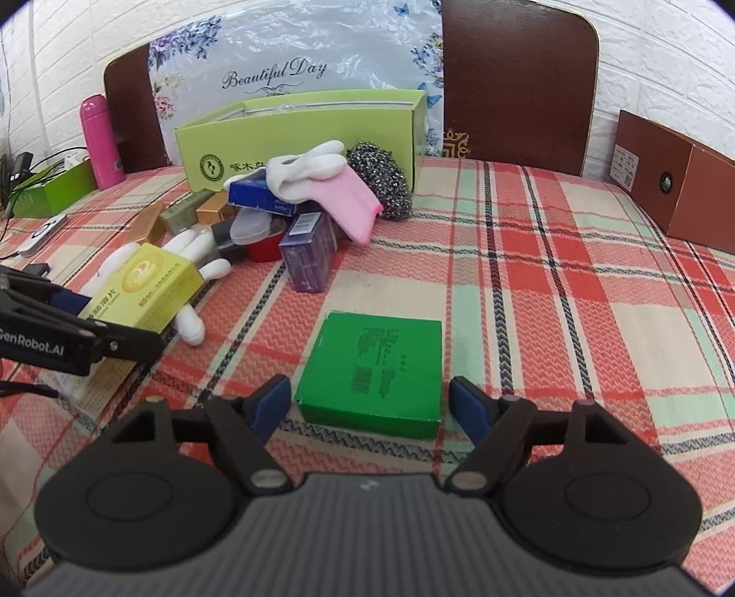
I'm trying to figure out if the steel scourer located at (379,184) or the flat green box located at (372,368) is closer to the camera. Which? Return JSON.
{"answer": "flat green box"}
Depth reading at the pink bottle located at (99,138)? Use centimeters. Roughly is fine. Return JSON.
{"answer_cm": 44}
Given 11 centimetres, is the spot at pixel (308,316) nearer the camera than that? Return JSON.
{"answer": false}
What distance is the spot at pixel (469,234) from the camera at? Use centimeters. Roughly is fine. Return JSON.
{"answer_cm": 27}
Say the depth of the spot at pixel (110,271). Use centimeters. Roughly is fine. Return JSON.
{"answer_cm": 21}
